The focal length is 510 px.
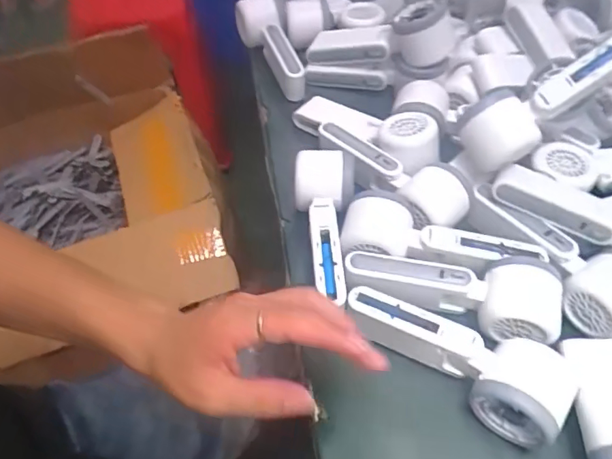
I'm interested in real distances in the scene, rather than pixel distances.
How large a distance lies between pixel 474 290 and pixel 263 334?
0.186m

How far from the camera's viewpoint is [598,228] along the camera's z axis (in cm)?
41.7

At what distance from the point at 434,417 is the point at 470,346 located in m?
0.066

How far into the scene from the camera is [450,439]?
386 millimetres

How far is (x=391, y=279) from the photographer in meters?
0.410

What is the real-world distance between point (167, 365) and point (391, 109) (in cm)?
35.6

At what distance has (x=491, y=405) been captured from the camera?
363 millimetres

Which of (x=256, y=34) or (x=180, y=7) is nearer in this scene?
(x=256, y=34)

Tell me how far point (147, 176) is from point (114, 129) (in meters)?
0.158

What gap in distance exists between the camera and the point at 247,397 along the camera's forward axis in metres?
0.309

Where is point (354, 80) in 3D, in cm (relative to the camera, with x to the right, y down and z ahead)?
(5.5, -17.1, 58.2)

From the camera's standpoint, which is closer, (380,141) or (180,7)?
(380,141)

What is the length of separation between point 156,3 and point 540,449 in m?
1.193

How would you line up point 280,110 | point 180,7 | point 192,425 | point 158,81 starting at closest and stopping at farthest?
point 192,425 → point 280,110 → point 158,81 → point 180,7

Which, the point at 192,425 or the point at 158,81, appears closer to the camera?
the point at 192,425

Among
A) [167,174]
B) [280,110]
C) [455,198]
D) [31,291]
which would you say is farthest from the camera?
[167,174]

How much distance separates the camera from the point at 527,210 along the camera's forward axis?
43.6 centimetres

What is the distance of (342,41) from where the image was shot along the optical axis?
0.590 m

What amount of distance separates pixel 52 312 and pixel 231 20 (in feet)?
3.172

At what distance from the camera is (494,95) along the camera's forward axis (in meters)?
0.436

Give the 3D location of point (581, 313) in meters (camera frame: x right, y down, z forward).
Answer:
(0.219, 0.067, 0.405)

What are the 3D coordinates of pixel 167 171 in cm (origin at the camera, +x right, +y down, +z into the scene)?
(-22.6, -9.5, 82.9)

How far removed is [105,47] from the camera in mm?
938
